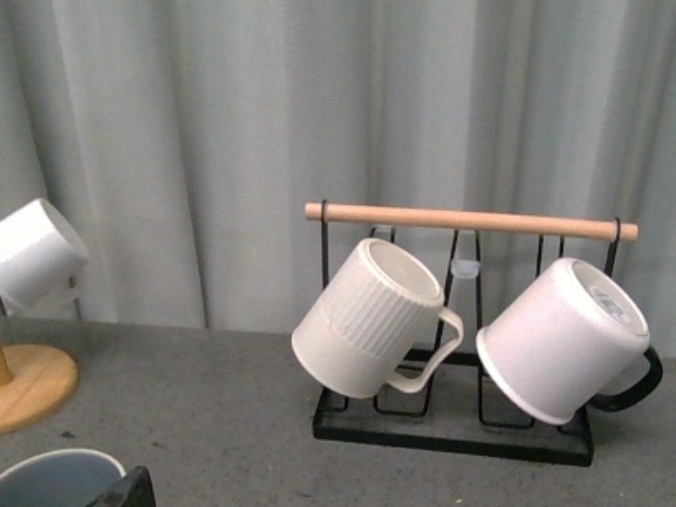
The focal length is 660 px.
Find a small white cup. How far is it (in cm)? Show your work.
Position in the image: (381, 302)
Opposite edges: (336, 390), (426, 270)
Size in pixels = √((426 - 336)² + (390 - 270)²) = 150 px
Real size ≈ 11.2 cm
Distance from the camera = focal length × real size / size in pixels = 660 × 11.2 / 150 = 49.3 cm
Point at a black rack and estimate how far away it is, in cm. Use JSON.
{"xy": [492, 428], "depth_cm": 55.2}
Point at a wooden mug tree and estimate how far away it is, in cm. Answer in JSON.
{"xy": [2, 390], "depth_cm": 58.9}
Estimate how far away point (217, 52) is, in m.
0.561
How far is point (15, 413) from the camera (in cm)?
56.2
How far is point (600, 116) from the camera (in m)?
0.555
